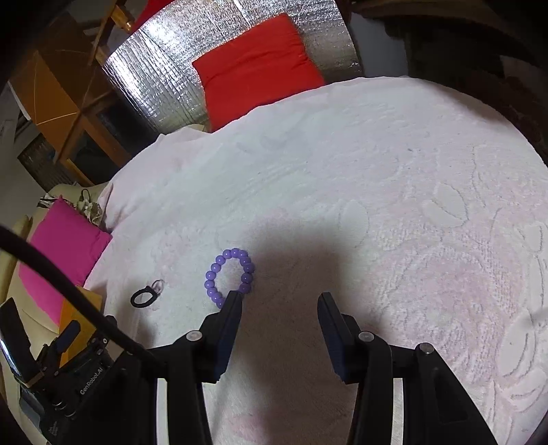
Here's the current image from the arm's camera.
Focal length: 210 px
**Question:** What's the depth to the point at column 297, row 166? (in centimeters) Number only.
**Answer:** 25

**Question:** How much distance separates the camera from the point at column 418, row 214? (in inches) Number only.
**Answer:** 6

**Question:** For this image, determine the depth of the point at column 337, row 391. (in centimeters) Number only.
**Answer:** 11

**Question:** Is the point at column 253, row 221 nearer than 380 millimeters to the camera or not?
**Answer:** yes

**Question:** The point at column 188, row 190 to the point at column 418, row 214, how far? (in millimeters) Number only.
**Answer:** 351

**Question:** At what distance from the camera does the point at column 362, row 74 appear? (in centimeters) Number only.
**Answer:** 61

